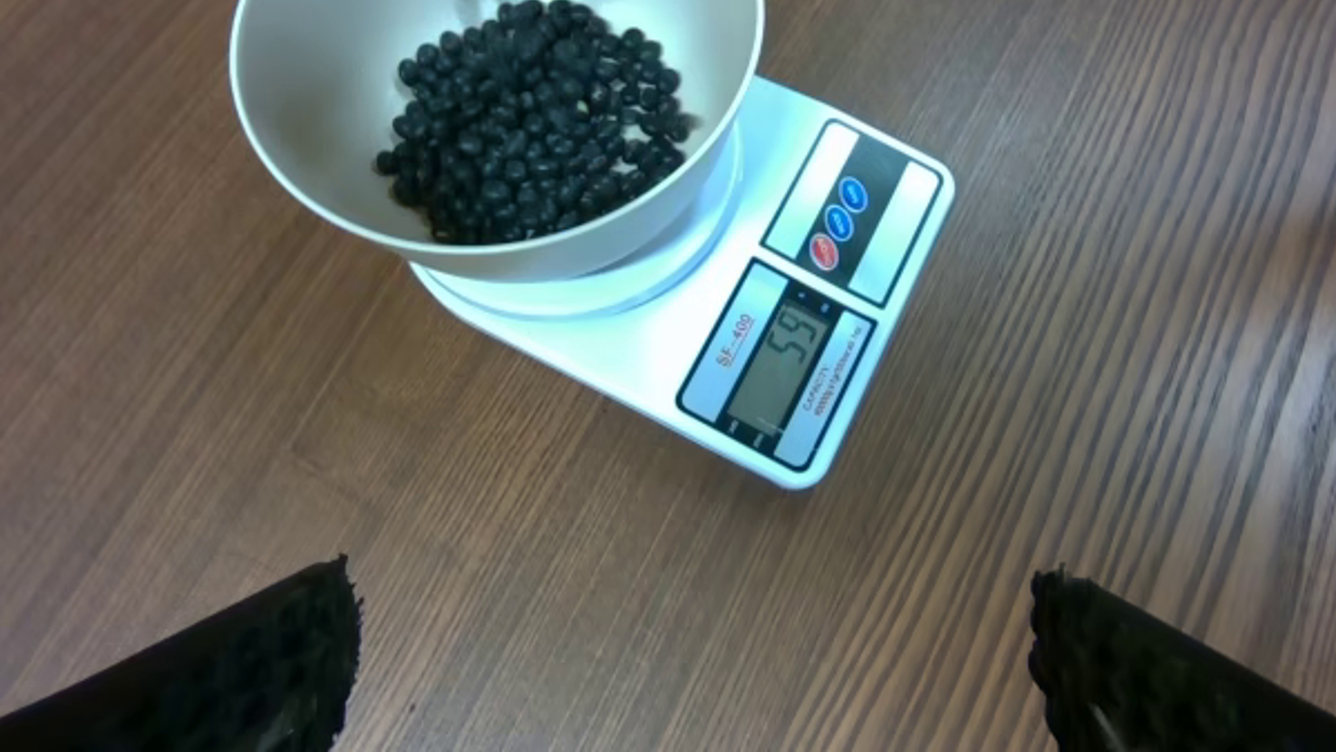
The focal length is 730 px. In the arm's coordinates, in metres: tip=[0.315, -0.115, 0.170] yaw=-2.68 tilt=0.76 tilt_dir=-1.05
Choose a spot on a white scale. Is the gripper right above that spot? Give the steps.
White scale: pixel (725, 331)
Going straight down, the gripper lands at: (732, 589)
Gap right in the image ~ -0.003 m
Gap up in the image ~ 0.094 m
Image right, in the arm's axes = (cos(yaw), sin(yaw)) = (cos(-2.68), sin(-2.68)) = (-0.895, -0.445)
Image up, in the arm's axes = (-sin(yaw), cos(yaw)) = (0.445, -0.895)
Move = gap right * image right + gap up * image up = -0.003 * (-0.895, -0.445) + 0.094 * (0.445, -0.895) = (0.045, -0.083) m
New position = tip + move = (0.315, -0.115) + (0.045, -0.083) = (0.360, -0.198) m
Distance to move = sqrt(0.045**2 + (-0.083)**2) = 0.094 m
Lined up (within 0.02 m)? 0.094 >= 0.02, so no
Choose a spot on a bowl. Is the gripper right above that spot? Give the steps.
Bowl: pixel (340, 5)
Going straight down, the gripper lands at: (732, 589)
Gap right in the image ~ -0.140 m
Gap up in the image ~ 0.198 m
Image right, in the arm's axes = (cos(yaw), sin(yaw)) = (cos(-2.68), sin(-2.68)) = (-0.895, -0.445)
Image up, in the arm's axes = (-sin(yaw), cos(yaw)) = (0.445, -0.895)
Move = gap right * image right + gap up * image up = -0.140 * (-0.895, -0.445) + 0.198 * (0.445, -0.895) = (0.213, -0.115) m
New position = tip + move = (0.315, -0.115) + (0.213, -0.115) = (0.528, -0.230) m
Distance to move = sqrt(0.213**2 + (-0.115)**2) = 0.242 m
Lined up (within 0.02 m)? 0.242 >= 0.02, so no
